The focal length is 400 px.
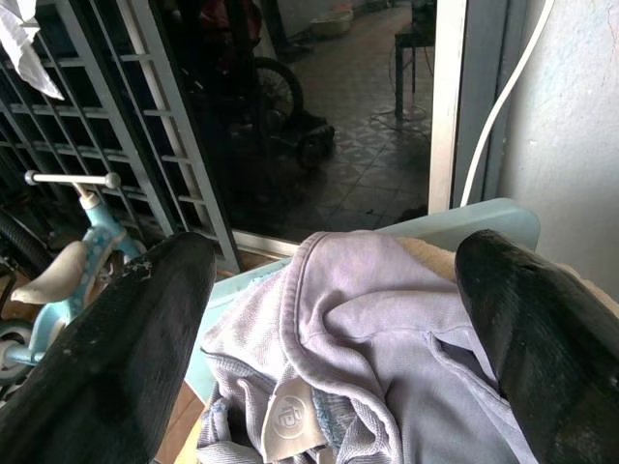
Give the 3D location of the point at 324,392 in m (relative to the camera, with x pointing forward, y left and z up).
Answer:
(0.200, -0.005, -0.082)

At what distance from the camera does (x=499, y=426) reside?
0.483 feet

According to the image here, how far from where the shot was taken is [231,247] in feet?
3.331

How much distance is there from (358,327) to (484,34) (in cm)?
48.7

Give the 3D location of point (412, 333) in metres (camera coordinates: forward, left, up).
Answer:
(0.189, -0.047, -0.048)

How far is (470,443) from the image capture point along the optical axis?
0.512ft

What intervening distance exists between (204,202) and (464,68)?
66.4cm

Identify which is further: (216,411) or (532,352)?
(216,411)

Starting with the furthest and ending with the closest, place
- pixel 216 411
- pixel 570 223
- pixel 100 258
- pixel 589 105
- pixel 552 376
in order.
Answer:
pixel 100 258 → pixel 570 223 → pixel 589 105 → pixel 216 411 → pixel 552 376

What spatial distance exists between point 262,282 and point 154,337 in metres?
0.200

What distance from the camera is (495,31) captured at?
513 millimetres

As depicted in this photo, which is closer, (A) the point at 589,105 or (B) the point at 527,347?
(B) the point at 527,347

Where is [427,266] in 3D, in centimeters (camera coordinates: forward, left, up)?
(23.5, -6.7, -2.0)

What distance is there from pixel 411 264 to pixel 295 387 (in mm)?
96

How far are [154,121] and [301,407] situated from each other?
0.883 m

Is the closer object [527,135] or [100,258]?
[527,135]

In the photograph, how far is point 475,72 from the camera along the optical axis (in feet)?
1.807

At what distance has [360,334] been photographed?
20.6cm

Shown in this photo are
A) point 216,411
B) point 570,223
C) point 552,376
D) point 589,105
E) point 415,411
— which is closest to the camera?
point 552,376

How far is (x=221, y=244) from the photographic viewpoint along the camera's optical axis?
1.020 m

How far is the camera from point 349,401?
194 millimetres

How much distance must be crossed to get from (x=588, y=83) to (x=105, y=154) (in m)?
1.017

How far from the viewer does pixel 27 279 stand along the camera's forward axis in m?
1.045
